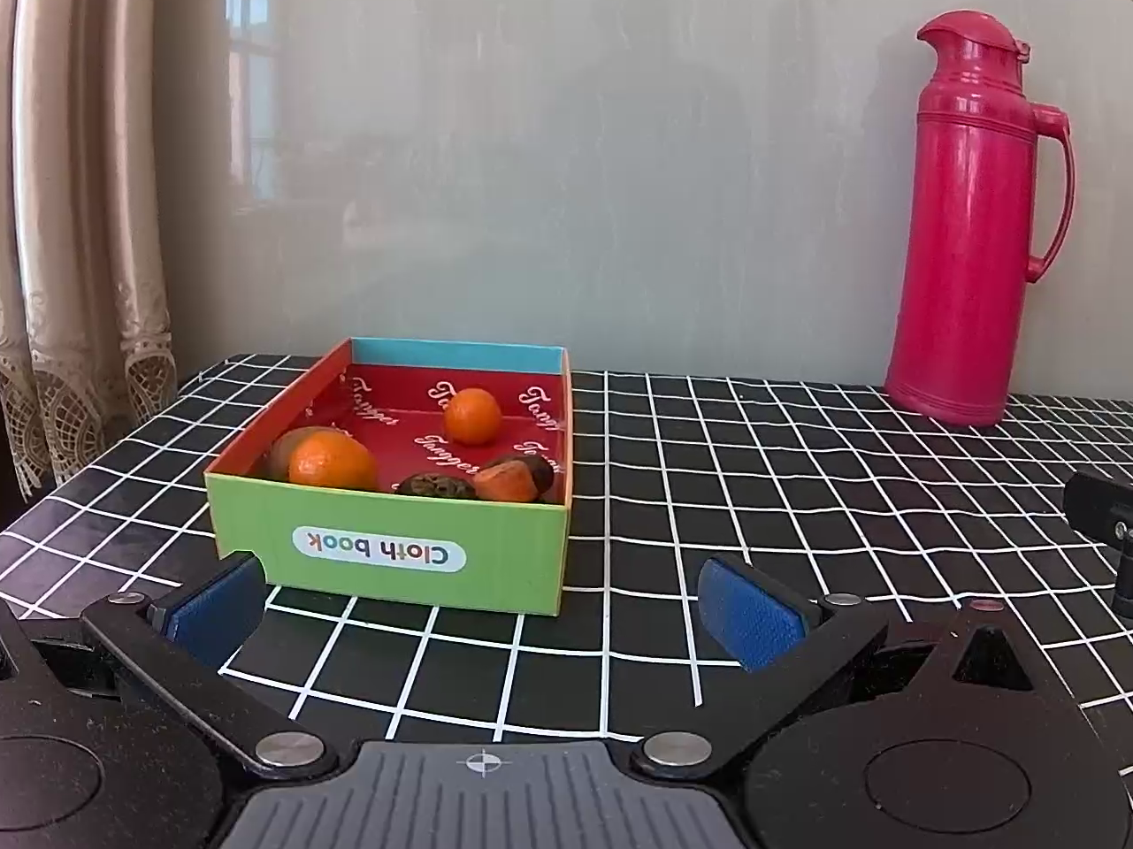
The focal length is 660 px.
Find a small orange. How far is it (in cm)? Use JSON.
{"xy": [472, 413], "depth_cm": 45.1}
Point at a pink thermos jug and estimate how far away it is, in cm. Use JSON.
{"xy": [973, 265], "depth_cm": 46.6}
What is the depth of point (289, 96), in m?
0.622
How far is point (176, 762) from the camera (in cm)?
5.4
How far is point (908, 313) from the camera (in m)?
0.541
